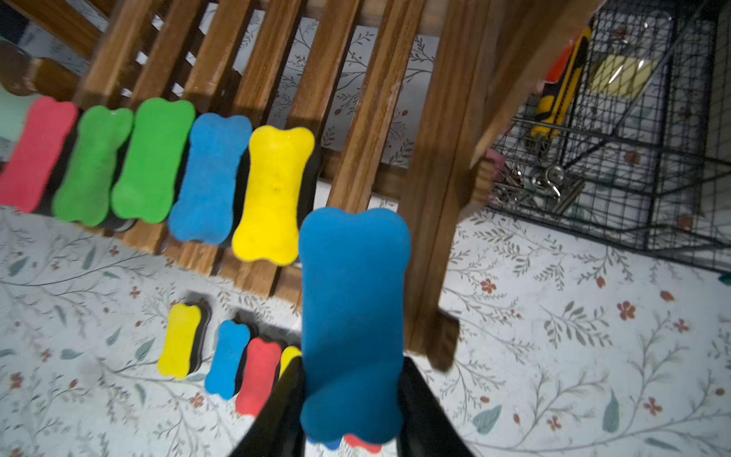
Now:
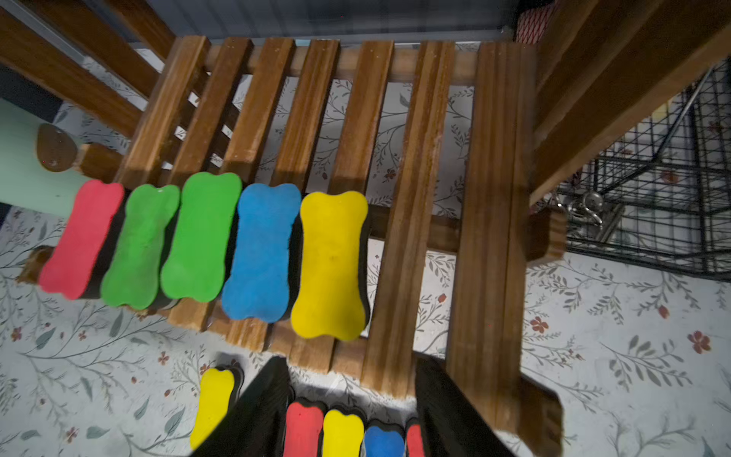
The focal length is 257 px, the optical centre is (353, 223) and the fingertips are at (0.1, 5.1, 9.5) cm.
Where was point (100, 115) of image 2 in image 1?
[54, 29]
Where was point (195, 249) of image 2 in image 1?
[146, 173]
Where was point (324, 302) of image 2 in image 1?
[264, 229]
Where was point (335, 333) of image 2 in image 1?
[271, 257]
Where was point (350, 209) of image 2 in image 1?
[297, 145]
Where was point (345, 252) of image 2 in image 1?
[288, 185]
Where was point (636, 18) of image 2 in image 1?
out of view
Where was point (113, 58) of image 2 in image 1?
out of view
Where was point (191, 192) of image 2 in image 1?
[144, 116]
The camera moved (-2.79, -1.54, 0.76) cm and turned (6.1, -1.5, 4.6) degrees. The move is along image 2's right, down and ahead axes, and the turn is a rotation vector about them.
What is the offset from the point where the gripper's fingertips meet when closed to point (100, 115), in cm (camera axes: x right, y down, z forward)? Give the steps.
In image 1: (54, 29)
Lens distortion: small, but non-square pixels can throw off triangulation
Depth ≈ 18.5 cm
Right of the camera ≈ -18.3 cm
Down from the camera ≈ -7.3 cm
From the fingertips = (right, down, depth) − fingertips = (-18.3, -7.3, 18.5) − (0.1, 5.1, 9.5) = (-18.4, -12.4, 9.0) cm
Between the fingers? no
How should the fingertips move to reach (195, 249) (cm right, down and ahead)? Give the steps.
In image 1: (146, 173)
Lens distortion: small
With the camera's turn undone = (146, 173) rotated by (-6.1, 1.5, -4.6) degrees = (157, 217)
Shift in x = 157 − 195 = -38 px
Pixels from centre = 157 − 353 = -196 px
Depth = (focal length × move right − pixels from centre × move ahead) ÷ shift = (257 × (-2.79) − (-196) × 0.76) ÷ (-38) = (-717.03 − (-148.96)) ÷ (-38) = -568.07 ÷ (-38) = 14.9 cm
Right of the camera = (x − centre x) × depth ÷ focal length = (195 − 353) × 14.9 ÷ 257 = -9.2 cm
Down from the camera = (y − centre y) × depth ÷ focal length = (249 − 223) × 14.9 ÷ 257 = 1.5 cm
From the fingertips = (right, down, depth) − fingertips = (-9.2, 1.5, 14.9) − (0.1, 5.1, 9.5) = (-9.3, -3.6, 5.4) cm
Between the fingers? no
